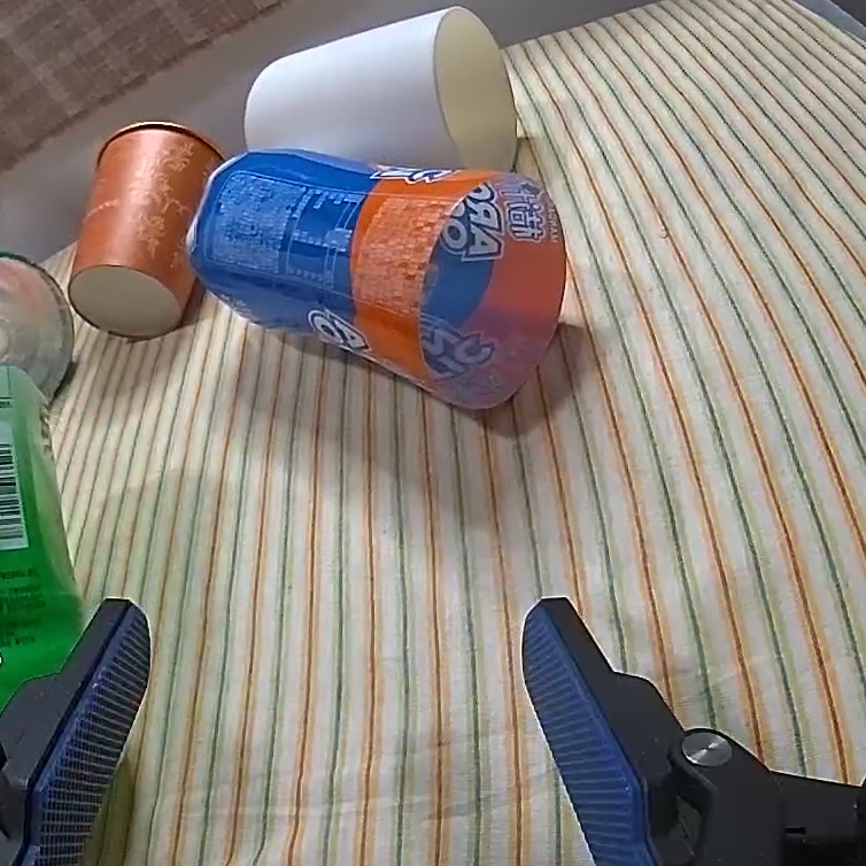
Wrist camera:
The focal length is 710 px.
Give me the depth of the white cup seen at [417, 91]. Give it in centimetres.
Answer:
The range from the camera to the white cup seen at [417, 91] is 21.9 centimeters.
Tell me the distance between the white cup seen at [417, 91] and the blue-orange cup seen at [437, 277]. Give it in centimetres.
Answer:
The straight-line distance between the white cup seen at [417, 91] and the blue-orange cup seen at [437, 277] is 9.6 centimeters.
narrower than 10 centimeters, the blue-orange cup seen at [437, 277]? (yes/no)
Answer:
Yes.
